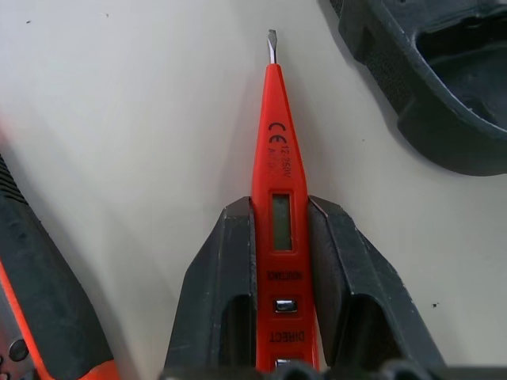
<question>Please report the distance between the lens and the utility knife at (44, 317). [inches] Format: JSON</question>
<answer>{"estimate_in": 3}</answer>
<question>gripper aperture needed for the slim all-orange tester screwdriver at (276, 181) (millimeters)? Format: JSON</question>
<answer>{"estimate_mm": 16}</answer>
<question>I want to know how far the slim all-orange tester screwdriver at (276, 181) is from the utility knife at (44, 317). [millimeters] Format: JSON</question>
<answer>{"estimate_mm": 70}</answer>
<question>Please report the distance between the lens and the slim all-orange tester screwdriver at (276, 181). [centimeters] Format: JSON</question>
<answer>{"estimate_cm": 9}</answer>
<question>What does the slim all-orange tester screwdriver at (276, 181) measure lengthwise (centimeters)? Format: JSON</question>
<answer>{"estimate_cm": 9}</answer>
